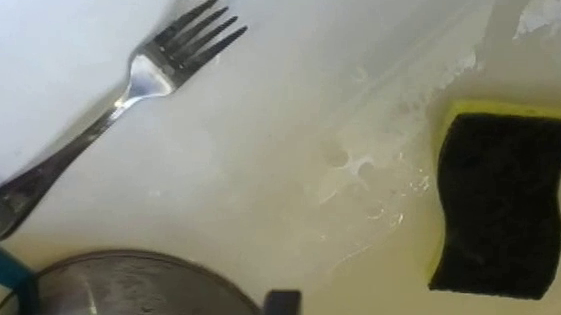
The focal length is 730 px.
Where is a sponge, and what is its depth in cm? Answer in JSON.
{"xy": [509, 140], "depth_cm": 38.4}
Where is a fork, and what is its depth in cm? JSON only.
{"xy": [176, 53], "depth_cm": 36.9}
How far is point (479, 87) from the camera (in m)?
0.387
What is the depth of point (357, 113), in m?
0.392
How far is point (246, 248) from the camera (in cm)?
43.7
